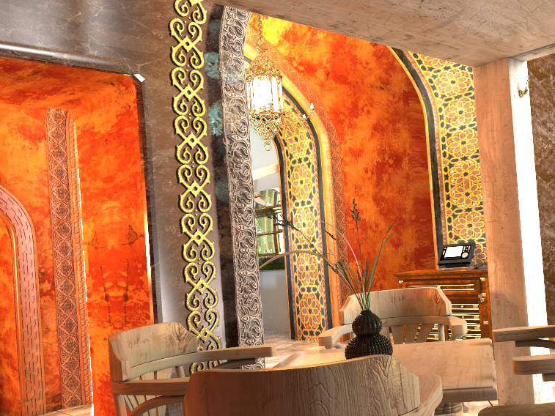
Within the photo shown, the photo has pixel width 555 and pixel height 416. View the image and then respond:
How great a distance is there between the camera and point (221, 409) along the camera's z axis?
1620 mm

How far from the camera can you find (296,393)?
60.5 inches

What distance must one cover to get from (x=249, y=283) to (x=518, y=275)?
2.05 meters

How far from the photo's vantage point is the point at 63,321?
7.23 metres

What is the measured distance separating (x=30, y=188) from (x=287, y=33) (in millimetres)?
4089

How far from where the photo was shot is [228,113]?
4746 millimetres

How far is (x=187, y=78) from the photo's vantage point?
469cm

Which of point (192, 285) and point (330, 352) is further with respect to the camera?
point (192, 285)

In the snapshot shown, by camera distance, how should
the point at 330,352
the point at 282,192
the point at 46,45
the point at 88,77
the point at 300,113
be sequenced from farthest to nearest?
1. the point at 282,192
2. the point at 300,113
3. the point at 88,77
4. the point at 46,45
5. the point at 330,352

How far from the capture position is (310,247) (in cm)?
992

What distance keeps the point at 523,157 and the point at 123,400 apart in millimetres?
2415

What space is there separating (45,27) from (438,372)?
3228mm

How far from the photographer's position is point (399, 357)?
2.68 m

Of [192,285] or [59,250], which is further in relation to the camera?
[59,250]

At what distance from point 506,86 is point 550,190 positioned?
480 centimetres

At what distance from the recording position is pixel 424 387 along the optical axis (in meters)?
1.85

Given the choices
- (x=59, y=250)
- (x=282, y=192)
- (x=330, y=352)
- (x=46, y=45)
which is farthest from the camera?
(x=282, y=192)

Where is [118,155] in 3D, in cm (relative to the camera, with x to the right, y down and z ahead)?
(-110, -37, 476)

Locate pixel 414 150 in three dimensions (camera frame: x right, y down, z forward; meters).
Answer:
(2.41, -1.03, 10.94)

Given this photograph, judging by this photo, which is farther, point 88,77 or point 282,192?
point 282,192

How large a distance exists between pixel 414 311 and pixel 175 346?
135 cm

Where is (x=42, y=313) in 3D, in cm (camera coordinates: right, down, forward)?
(-238, 111, 714)

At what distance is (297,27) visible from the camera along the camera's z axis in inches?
367
